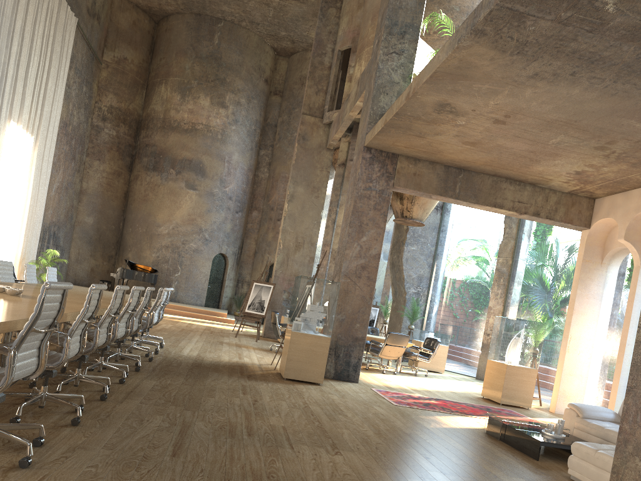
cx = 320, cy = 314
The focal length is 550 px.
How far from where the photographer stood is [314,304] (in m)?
55.0

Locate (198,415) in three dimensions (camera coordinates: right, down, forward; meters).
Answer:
(-1.08, 0.90, 4.90)

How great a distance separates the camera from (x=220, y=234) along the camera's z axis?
73.2 ft

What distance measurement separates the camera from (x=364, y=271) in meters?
9.08

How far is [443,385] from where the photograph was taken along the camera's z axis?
11.2m

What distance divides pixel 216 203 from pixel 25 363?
1964cm

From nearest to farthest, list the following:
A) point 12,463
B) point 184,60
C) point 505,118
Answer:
point 12,463
point 505,118
point 184,60

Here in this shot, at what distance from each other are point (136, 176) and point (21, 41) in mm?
8670

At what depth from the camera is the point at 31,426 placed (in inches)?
130

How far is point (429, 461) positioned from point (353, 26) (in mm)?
13995

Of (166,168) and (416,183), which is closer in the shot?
(416,183)

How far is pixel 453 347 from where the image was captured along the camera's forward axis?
32.8m

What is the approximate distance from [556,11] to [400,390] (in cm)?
604

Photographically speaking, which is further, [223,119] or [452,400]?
[223,119]

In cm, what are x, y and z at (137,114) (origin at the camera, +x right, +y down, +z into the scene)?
(-753, -822, 2262)

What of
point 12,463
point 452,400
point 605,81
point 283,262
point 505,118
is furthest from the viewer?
point 283,262

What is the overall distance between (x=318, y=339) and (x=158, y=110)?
17376 millimetres

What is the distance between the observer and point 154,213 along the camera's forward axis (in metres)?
21.6

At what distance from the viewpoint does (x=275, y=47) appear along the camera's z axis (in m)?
23.2

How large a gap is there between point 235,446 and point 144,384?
2151mm

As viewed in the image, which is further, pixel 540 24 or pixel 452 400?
pixel 452 400

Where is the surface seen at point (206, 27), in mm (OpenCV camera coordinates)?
(-4449, -11197, 21422)

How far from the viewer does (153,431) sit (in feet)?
13.6
